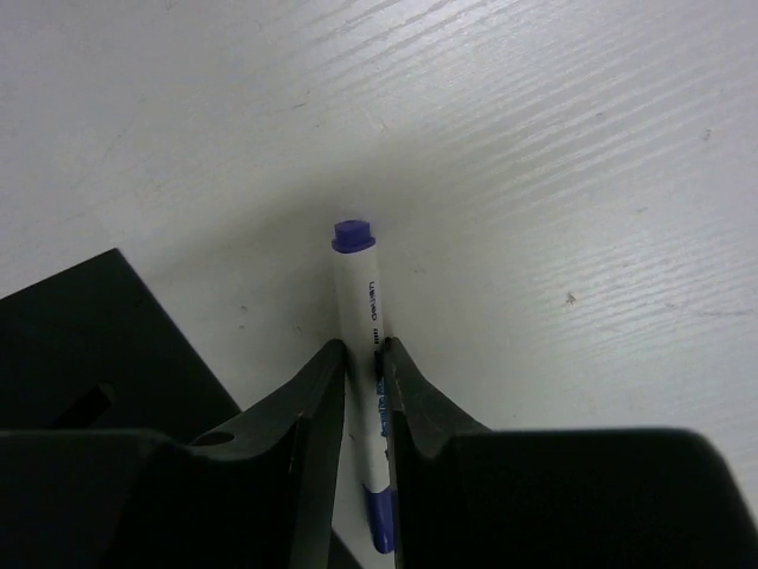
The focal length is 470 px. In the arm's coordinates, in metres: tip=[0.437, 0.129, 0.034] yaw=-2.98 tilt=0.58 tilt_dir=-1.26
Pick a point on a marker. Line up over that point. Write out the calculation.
Marker: at (357, 266)
Where the gripper would land: (364, 348)
Offset right in the image: about 0.001 m
Offset up in the image: about 0.030 m
Image right, in the arm's axes = (cos(yaw), sin(yaw)) = (cos(-2.98), sin(-2.98)) = (-0.987, -0.161)
Image up, in the arm's axes = (-sin(yaw), cos(yaw)) = (0.161, -0.987)
Move = offset right * image right + offset up * image up = 0.001 * (-0.987, -0.161) + 0.030 * (0.161, -0.987) = (0.004, -0.030) m
Goal = tip + move = (0.437, 0.129) + (0.004, -0.030) = (0.441, 0.099) m
Distance to move = sqrt(0.004^2 + (-0.030)^2) = 0.030 m
Lined up already (within 0.02 m)? 0.030 >= 0.02, so no
